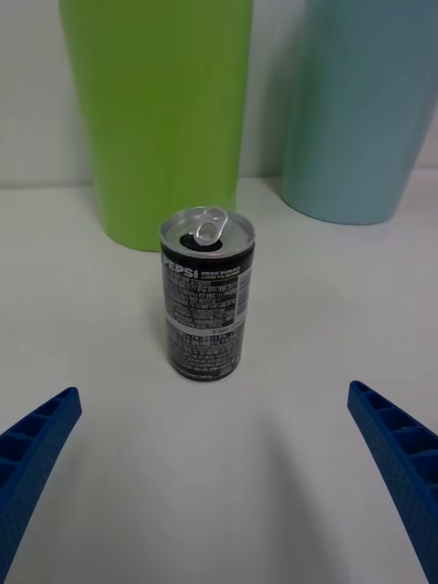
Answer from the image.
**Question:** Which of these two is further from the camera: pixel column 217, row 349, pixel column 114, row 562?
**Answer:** pixel column 217, row 349

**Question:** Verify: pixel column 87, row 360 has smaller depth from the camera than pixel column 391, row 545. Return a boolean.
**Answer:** false

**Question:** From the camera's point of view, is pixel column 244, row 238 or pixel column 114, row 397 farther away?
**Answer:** pixel column 114, row 397

